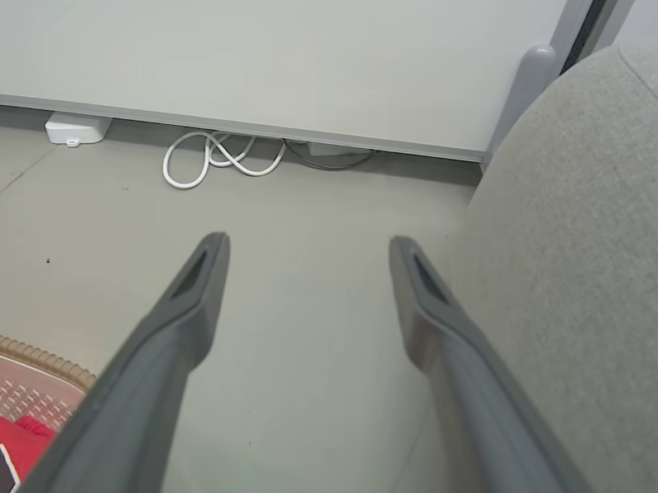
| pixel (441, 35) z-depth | 510 mm |
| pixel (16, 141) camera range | 686 mm |
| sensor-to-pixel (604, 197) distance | 190 mm |
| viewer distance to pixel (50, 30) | 556 mm |
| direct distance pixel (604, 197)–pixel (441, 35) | 404 mm |
